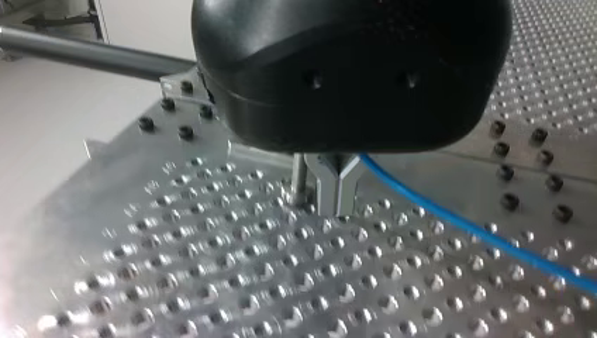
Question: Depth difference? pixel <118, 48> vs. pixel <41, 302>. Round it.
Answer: about 27 centimeters

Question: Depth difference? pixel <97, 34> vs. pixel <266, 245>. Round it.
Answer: about 180 centimeters

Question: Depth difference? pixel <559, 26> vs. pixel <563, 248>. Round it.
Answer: about 30 centimeters

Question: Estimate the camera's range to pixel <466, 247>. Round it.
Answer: about 23 centimeters

